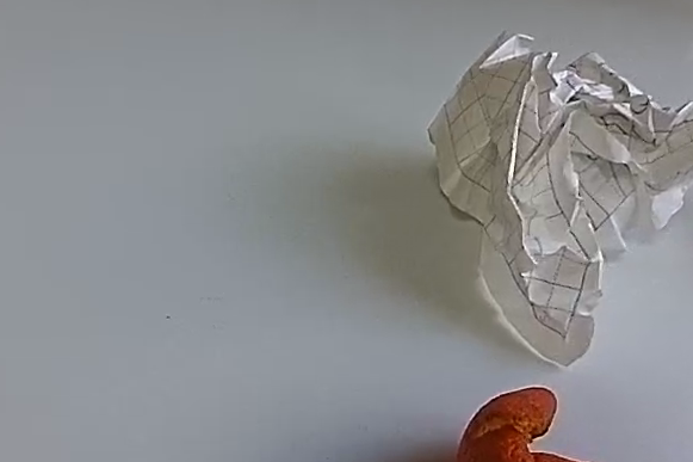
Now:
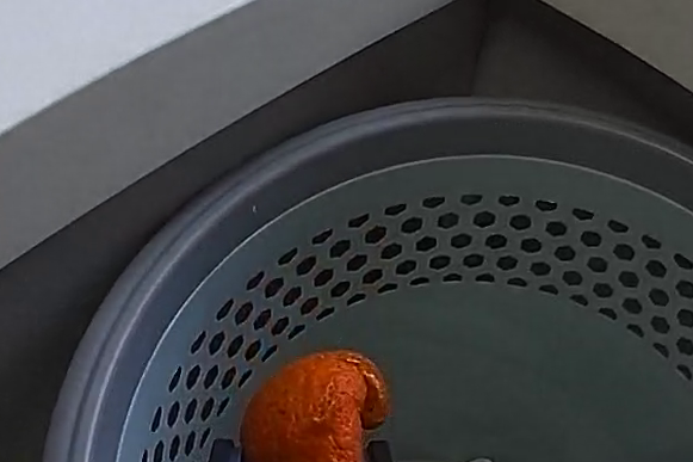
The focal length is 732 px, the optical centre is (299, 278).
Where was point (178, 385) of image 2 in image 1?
out of view
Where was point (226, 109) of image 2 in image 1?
out of view
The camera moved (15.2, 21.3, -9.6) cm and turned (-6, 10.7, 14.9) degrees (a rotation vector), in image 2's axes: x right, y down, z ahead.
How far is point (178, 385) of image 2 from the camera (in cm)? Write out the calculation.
Same point in image 1: out of view, so can't triangulate
Depth by eye: about 23.0 cm
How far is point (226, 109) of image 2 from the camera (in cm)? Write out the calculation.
Same point in image 1: out of view, so can't triangulate
Depth by eye: about 19.1 cm
